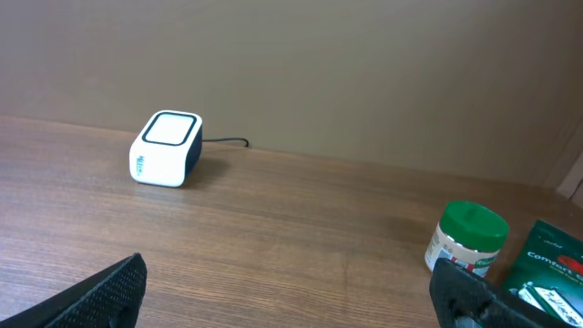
Operator: In this picture, how far from the camera is the green packet? I need it in cm. Reply in plain English.
Robot: The scene depth at the green packet is 32.9 cm.
Operator: Which way should I jog the tool to line it up with the green packet, left or right? Reply in plain English.
Robot: With respect to the fingers, the green packet is located on the right.
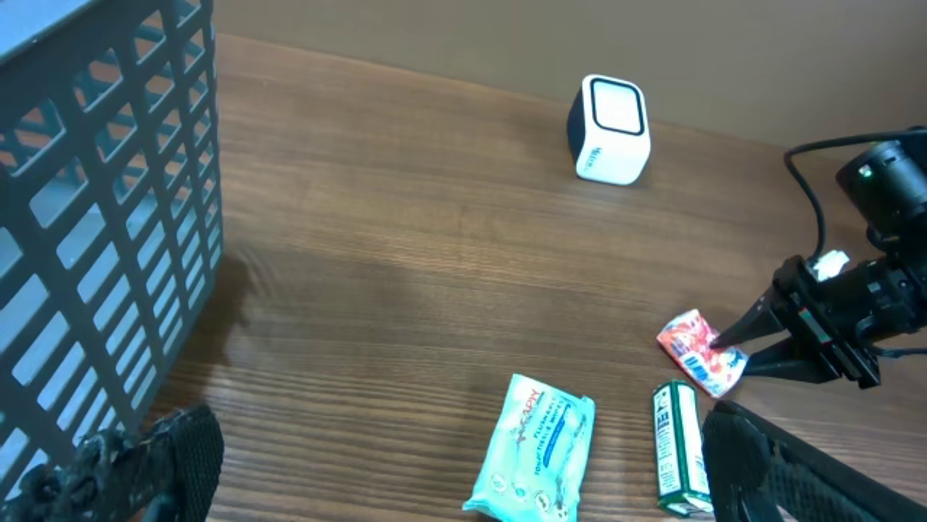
Operator: In this picture, how far from the camera is the green packet at <529, 480>? I need it in cm. Reply in plain English.
Robot: The scene depth at the green packet at <529, 480> is 31.2 cm.
Operator: Which way should I jog the tool to line it up with the red-and-white crinkled plastic packet at <713, 367>, left or right? Reply in plain English.
Robot: With respect to the fingers, the red-and-white crinkled plastic packet at <713, 367> is located on the right.
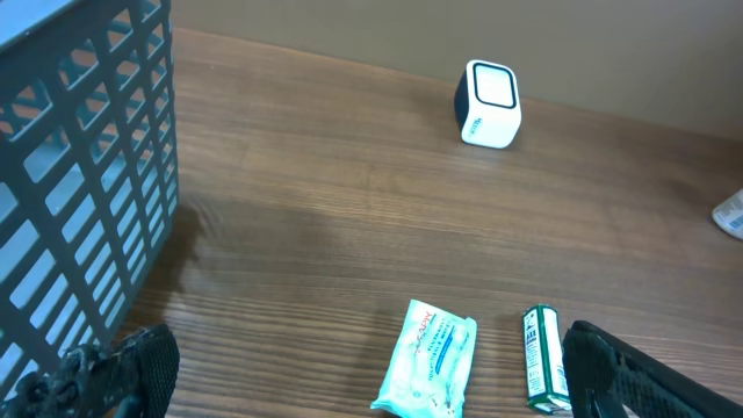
Operator: In this picture, how far from the camera is the bag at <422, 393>? I need it in cm. Reply in plain English.
Robot: The scene depth at the bag is 30.7 cm.
Operator: Which way should I jog the tool to line it up with the bag, left or right? Reply in plain English.
Robot: With respect to the fingers, the bag is located on the right.
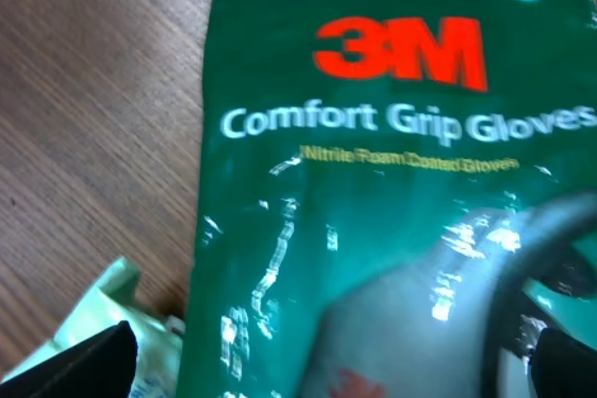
Operator: In this picture, how far from the camera is the green packet at <433, 224>? I need it in cm. Reply in plain English.
Robot: The scene depth at the green packet at <433, 224> is 11.8 cm.
Operator: Which way should I jog the tool to line it up with the green packet at <433, 224>, left or right? Reply in plain English.
Robot: With respect to the fingers, the green packet at <433, 224> is located on the right.
